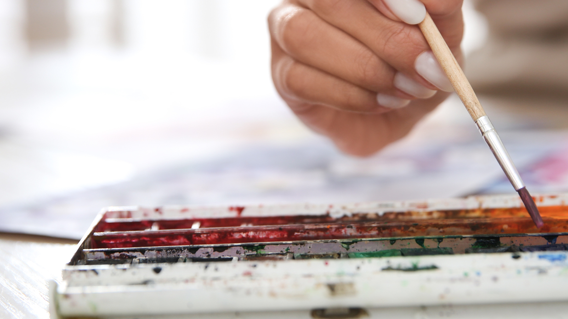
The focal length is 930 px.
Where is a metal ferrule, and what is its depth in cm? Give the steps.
Position in the image: (500, 151)
Edge pixels: (480, 117), (520, 189)
Apparent size = √((520 − 480)² + (189 − 117)²) = 82 px
Actual size ≈ 2.8 cm
Depth = focal length × actual size ÷ apparent size = 930 × 2.8 ÷ 82 = 31.8 cm
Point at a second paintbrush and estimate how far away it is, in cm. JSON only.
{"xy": [432, 33], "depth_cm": 33.0}
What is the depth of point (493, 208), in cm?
31.2
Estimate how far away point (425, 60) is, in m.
0.335
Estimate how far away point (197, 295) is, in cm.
26.2
